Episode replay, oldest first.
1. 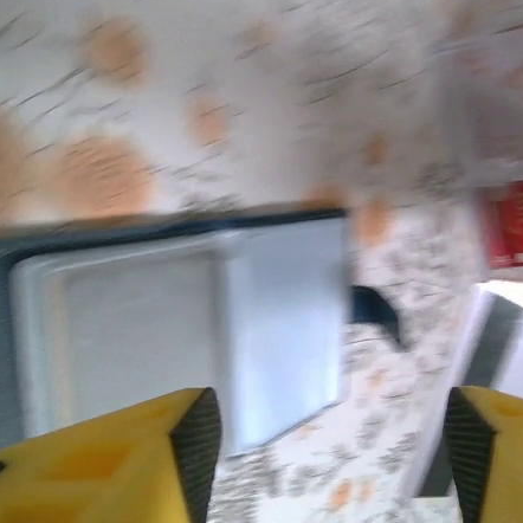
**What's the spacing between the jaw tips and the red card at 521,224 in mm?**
292

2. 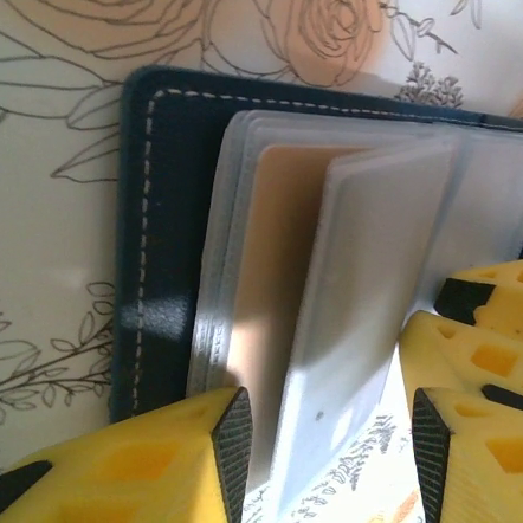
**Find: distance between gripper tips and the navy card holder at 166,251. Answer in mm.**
47

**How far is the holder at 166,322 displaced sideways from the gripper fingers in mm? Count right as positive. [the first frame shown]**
-54

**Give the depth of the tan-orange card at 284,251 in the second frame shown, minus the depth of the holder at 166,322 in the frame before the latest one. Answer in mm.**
-66

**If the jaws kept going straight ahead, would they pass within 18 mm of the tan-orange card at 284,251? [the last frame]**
no

